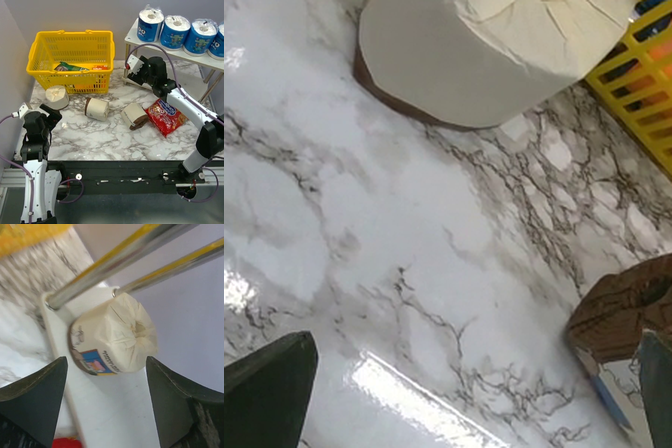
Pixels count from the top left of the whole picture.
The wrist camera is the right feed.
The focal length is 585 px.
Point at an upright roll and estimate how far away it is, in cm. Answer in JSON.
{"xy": [495, 8], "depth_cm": 25.3}
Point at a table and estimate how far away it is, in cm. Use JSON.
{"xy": [479, 344], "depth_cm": 36.0}
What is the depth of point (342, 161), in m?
0.33
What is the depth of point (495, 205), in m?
0.38
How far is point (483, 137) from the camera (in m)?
0.38
